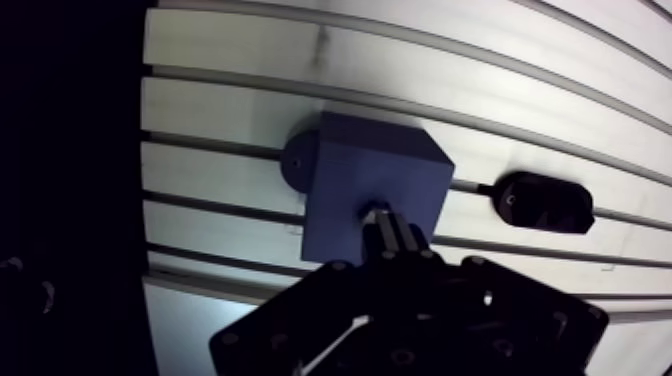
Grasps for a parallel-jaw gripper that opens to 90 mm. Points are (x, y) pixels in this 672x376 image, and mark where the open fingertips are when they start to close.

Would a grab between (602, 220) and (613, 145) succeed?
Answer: No

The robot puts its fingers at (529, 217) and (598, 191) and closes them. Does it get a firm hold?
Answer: No

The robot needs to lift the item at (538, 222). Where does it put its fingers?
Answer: [[540, 232], [555, 171]]

